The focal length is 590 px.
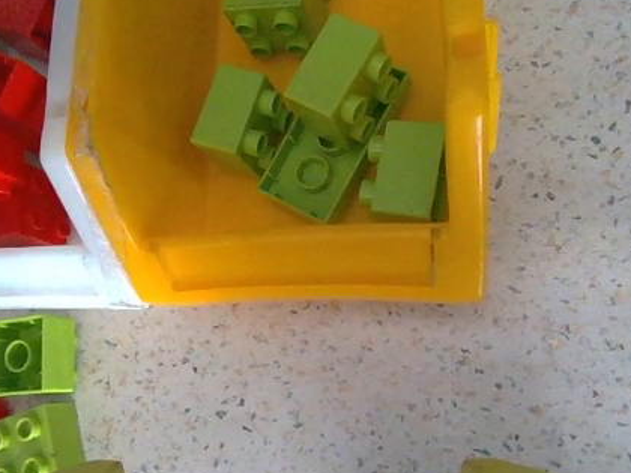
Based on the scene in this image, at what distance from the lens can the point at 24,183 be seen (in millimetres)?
237

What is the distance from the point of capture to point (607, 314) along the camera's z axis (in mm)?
196

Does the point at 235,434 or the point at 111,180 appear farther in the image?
the point at 235,434

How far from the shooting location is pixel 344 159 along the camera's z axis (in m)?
0.223

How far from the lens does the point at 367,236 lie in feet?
0.589

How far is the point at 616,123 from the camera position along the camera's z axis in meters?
0.210

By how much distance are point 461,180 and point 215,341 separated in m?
0.123

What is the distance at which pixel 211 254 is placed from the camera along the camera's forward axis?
194mm

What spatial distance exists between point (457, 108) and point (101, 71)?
10.8cm

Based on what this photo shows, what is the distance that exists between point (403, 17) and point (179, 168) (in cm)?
10.6

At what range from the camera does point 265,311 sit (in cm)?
23.0

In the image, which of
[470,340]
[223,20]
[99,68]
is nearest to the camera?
[99,68]

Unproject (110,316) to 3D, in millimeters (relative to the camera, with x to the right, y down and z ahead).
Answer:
(-89, 35, 249)

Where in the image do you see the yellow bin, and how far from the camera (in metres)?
[296, 266], 0.189 metres

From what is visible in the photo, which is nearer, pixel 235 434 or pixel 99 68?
pixel 99 68

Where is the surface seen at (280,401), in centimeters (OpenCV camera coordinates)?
(-1.3, 6.3, 22.0)

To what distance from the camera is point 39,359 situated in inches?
9.16

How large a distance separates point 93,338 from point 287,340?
8.9cm
